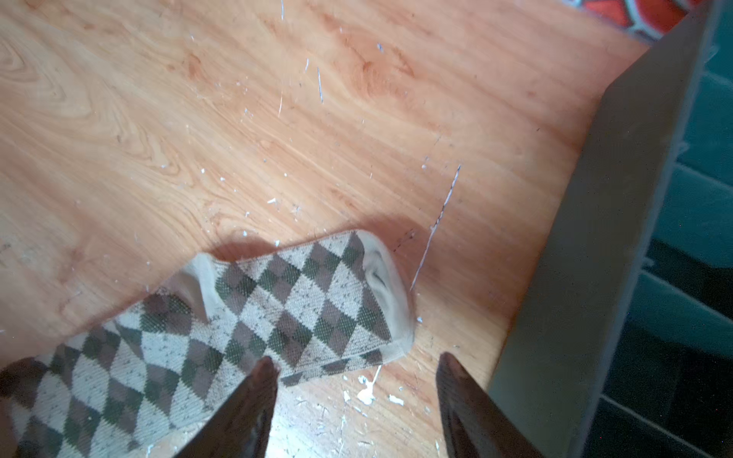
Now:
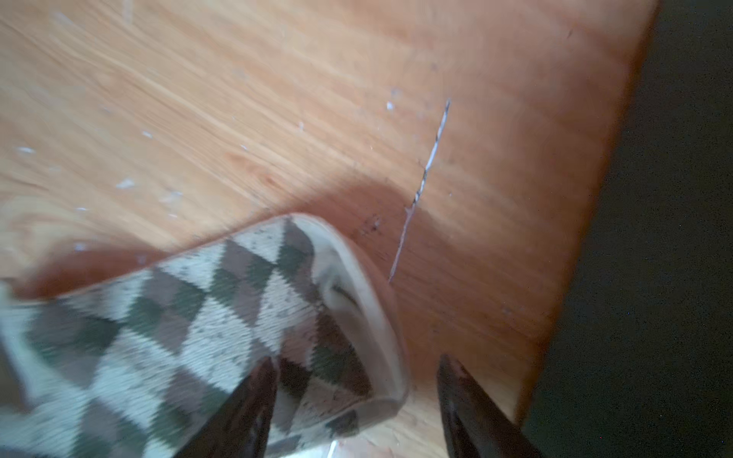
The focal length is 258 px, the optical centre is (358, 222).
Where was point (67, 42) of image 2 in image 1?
[248, 124]
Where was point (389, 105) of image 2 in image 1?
[423, 166]
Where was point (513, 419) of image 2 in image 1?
[495, 365]
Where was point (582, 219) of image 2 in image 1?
[544, 242]
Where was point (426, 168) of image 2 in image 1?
[444, 204]
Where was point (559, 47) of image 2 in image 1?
[530, 137]
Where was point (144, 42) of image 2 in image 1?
[288, 125]
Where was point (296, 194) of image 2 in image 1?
[365, 213]
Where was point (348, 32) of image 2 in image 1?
[401, 124]
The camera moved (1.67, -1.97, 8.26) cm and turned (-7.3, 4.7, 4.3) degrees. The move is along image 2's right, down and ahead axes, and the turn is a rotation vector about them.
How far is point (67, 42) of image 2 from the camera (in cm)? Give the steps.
Same point in image 1: (248, 124)
Lens distortion: small, but non-square pixels can throw off triangulation
Depth by eye ≈ 12.0 cm
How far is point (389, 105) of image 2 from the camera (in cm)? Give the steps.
Same point in image 1: (423, 166)
Lens distortion: small, but non-square pixels can throw off triangulation
Depth by eye ≈ 12.5 cm
